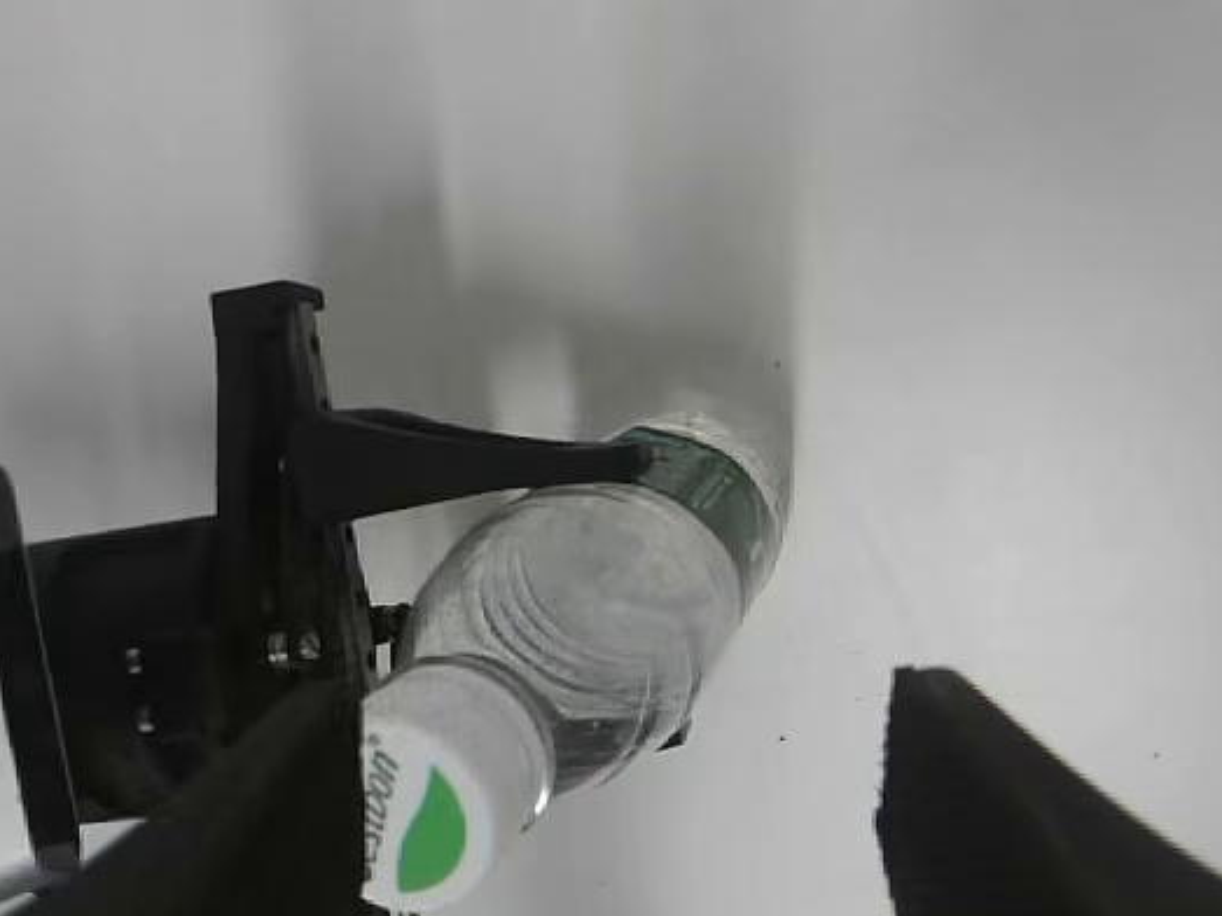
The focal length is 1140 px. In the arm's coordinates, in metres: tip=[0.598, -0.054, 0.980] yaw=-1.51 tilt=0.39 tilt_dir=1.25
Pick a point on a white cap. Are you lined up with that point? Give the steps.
White cap: pixel (456, 753)
Going straight down, the gripper lands at: (888, 411)
Offset right in the picture ~ -0.035 m
Offset up in the picture ~ -0.020 m
Picture right, in the arm's axes = (cos(yaw), sin(yaw)) = (cos(-1.51), sin(-1.51)) = (0.061, -0.998)
Picture up, in the arm's axes = (-sin(yaw), cos(yaw)) = (0.998, 0.061)
Move = offset right * picture right + offset up * picture up = -0.035 * (0.061, -0.998) + (-0.020) * (0.998, 0.061) = (-0.022, 0.034) m
Target = tip + move = (0.598, -0.054) + (-0.022, 0.034) = (0.576, -0.020) m
Distance to move = sqrt((-0.022)**2 + 0.034**2) = 0.040 m
Lined up (within 0.02 m)? 0.040 >= 0.02, so no
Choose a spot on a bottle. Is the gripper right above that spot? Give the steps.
Bottle: pixel (566, 632)
Going straight down, the gripper lands at: (888, 411)
Offset right in the picture ~ -0.036 m
Offset up in the picture ~ -0.018 m
Picture right, in the arm's axes = (cos(yaw), sin(yaw)) = (cos(-1.51), sin(-1.51)) = (0.061, -0.998)
Picture up, in the arm's axes = (-sin(yaw), cos(yaw)) = (0.998, 0.061)
Move = offset right * picture right + offset up * picture up = -0.036 * (0.061, -0.998) + (-0.018) * (0.998, 0.061) = (-0.020, 0.035) m
Target = tip + move = (0.598, -0.054) + (-0.020, 0.035) = (0.578, -0.019) m
Distance to move = sqrt((-0.020)**2 + 0.035**2) = 0.040 m
Lined up (within 0.02 m)? 0.040 >= 0.02, so no
